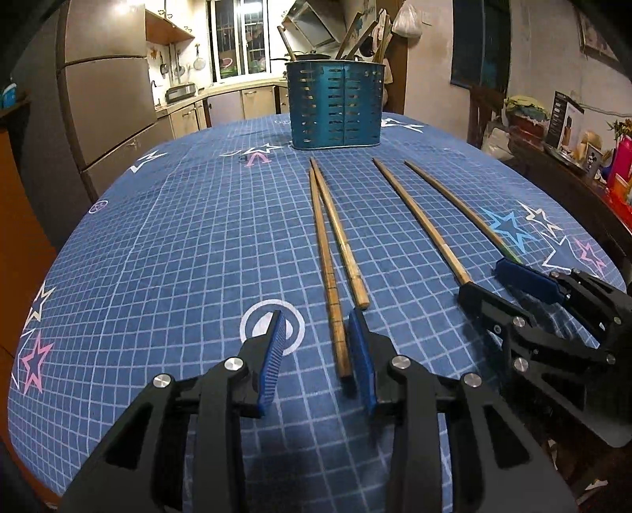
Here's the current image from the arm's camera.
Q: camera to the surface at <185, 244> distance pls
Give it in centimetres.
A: 18.5 cm
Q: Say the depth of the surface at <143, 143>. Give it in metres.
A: 0.697 m
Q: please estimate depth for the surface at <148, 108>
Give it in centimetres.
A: 69.8 cm
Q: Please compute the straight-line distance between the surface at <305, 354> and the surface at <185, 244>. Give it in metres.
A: 0.140 m
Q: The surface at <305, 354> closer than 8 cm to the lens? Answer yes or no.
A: no
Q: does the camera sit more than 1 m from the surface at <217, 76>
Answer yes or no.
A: yes
